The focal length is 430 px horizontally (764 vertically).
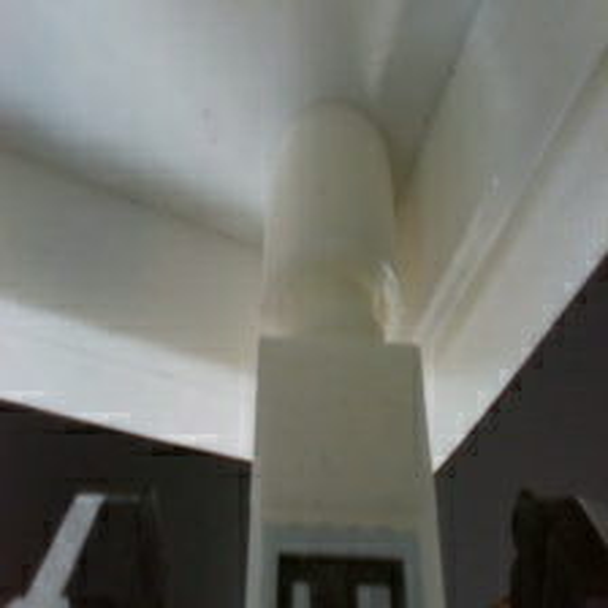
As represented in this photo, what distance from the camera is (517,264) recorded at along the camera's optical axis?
0.090m

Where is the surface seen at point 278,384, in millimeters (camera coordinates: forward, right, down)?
(78, -6, 9)

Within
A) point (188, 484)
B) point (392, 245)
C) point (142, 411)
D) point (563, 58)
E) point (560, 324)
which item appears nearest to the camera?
point (563, 58)

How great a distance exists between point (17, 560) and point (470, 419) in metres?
0.250

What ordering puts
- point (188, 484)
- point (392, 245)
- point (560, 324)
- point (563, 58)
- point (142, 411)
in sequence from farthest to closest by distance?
point (188, 484)
point (560, 324)
point (142, 411)
point (392, 245)
point (563, 58)

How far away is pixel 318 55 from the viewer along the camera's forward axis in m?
0.098

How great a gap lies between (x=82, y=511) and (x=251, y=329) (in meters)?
0.048

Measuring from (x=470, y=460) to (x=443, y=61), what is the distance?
0.124 m

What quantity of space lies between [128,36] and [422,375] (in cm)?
7.6

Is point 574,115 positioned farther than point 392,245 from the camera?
No

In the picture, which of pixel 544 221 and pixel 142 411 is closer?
pixel 544 221

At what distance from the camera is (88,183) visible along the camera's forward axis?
0.374 feet

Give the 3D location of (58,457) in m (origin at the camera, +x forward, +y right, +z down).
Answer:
(0.187, -0.109, 0.039)

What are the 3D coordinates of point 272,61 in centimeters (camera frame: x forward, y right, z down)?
(9.9, -0.8, -3.1)

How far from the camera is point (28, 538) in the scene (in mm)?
228

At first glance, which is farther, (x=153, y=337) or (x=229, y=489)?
(x=229, y=489)

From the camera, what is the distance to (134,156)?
11.1 centimetres

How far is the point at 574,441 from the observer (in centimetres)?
18.5

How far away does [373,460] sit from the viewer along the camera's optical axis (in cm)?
7.4

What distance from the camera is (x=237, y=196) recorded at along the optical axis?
0.385 feet

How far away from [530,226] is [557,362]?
3.56 inches

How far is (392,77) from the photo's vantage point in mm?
101

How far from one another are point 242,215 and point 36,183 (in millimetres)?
52
